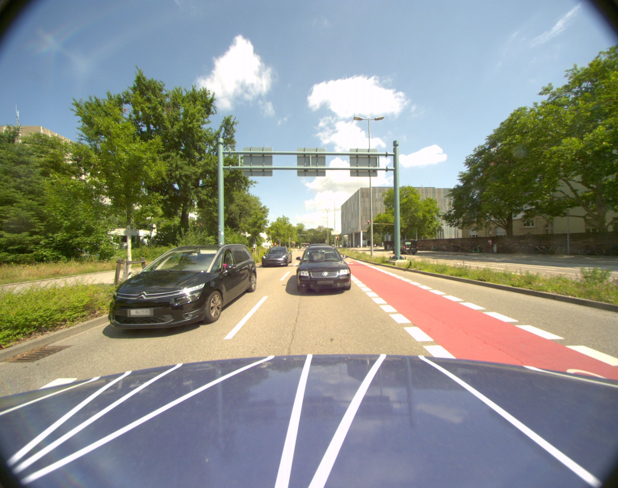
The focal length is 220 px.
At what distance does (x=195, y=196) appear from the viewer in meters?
21.5

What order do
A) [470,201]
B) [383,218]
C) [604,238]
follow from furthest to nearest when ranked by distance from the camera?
[383,218] > [470,201] > [604,238]

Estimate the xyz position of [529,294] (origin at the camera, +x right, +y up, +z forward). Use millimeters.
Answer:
(5850, -1279, 5783)

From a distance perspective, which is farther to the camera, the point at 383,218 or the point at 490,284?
the point at 383,218

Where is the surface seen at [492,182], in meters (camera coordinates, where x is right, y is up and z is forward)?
(20.63, 7.17, 24.53)

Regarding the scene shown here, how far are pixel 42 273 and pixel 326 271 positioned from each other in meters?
12.8

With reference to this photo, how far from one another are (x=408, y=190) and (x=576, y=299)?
2065 inches

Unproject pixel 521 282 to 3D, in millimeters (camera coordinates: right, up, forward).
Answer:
(6541, -1100, 6718)

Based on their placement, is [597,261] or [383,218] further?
[383,218]

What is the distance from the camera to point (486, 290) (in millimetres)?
6688

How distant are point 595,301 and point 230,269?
8.72 metres

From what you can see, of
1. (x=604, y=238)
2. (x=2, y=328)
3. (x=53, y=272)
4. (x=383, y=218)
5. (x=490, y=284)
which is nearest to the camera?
(x=2, y=328)

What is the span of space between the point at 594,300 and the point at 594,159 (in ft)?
63.4

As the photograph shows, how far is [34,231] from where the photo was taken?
12.0 meters

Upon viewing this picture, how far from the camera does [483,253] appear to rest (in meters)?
29.0

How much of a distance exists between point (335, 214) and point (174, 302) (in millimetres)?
48898

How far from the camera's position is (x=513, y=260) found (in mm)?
20828

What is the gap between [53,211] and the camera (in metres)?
12.6

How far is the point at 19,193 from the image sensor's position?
39.6 ft

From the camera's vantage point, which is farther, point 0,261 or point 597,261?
point 597,261

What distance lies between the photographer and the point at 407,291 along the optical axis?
7.05 metres

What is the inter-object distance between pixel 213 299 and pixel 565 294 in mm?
8364

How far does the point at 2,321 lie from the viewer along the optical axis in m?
3.39
